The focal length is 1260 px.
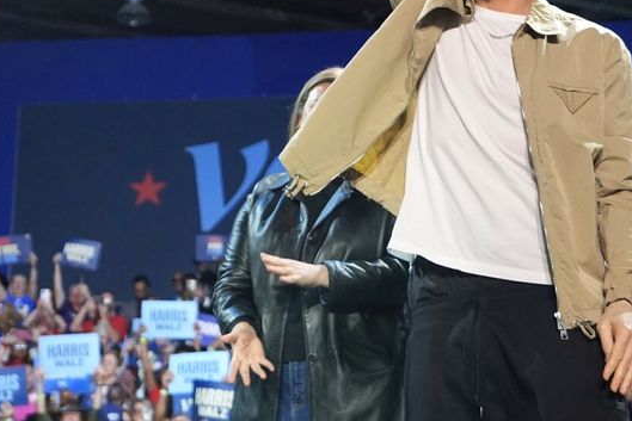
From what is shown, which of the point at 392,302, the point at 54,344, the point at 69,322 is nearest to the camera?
the point at 392,302

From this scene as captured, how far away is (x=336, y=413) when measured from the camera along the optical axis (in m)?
2.77

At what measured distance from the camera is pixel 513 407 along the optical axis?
2122mm

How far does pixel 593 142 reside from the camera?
222 cm

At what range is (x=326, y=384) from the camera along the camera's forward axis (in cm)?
281

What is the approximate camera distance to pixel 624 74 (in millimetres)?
2321

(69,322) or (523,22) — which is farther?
(69,322)

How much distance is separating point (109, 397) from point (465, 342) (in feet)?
18.3

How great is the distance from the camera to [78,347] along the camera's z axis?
764 cm

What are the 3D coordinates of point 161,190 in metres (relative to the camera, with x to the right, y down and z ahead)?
(-1.38, -0.19, 11.31)

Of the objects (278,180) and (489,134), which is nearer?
(489,134)

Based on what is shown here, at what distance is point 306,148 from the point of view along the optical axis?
2329 millimetres

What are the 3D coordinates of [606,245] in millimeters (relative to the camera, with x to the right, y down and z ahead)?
(504, 60, 2177)

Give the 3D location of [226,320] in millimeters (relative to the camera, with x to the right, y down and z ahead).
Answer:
(-210, 257, 2982)

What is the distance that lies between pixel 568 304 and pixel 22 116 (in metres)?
10.1

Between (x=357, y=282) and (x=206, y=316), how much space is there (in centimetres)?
658

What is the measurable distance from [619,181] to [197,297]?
7.28m

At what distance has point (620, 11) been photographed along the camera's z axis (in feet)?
46.9

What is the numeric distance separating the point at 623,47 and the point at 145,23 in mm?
11961

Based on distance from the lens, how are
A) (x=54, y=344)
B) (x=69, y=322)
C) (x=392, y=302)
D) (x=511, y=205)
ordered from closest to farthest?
(x=511, y=205) → (x=392, y=302) → (x=54, y=344) → (x=69, y=322)

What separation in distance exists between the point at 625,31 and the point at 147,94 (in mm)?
4435

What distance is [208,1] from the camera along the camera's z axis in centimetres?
1431

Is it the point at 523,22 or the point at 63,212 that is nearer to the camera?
the point at 523,22
